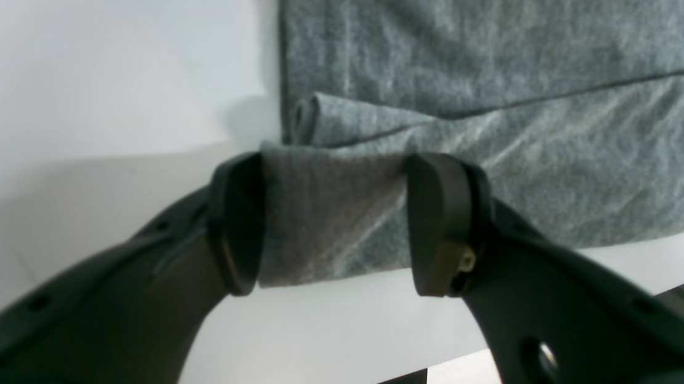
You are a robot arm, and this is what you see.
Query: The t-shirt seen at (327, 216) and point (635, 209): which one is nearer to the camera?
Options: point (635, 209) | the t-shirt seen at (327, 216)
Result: the t-shirt seen at (327, 216)
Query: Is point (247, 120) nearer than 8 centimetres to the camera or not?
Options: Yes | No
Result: No
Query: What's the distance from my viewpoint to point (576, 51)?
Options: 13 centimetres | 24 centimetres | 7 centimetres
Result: 13 centimetres
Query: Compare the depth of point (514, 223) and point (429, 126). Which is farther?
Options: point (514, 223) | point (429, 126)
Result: point (429, 126)
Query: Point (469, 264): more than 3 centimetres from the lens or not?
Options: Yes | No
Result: Yes
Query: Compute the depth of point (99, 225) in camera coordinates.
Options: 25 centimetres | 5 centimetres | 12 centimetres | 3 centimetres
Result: 12 centimetres
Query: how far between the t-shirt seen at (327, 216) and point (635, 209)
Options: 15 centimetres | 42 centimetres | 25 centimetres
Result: 15 centimetres
